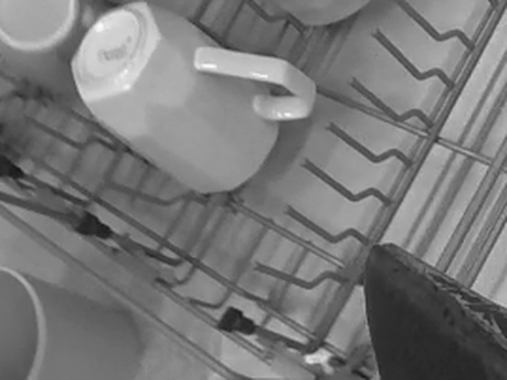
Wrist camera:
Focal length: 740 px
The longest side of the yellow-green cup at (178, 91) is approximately 12.7 cm.
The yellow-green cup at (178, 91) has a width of 7.6 cm.
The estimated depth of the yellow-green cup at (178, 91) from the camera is 38.7 cm.
